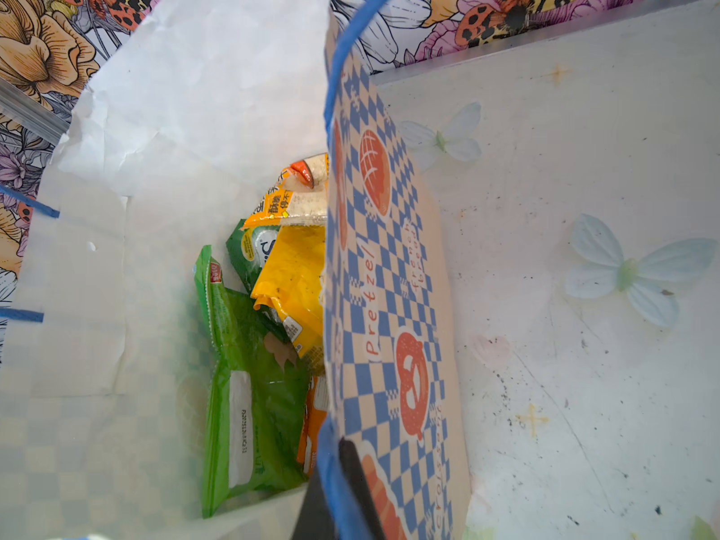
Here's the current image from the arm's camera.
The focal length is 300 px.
more distant: the surface at (582,155) or the surface at (177,303): surface at (582,155)
distance camera to the surface at (456,373) (centimetres): 30.5
viewer distance to the surface at (531,428) (centimetres): 28.7
more remote of the surface at (587,170) and the surface at (145,276): surface at (587,170)
the surface at (254,347) distance from viewpoint (centimetres): 27.4
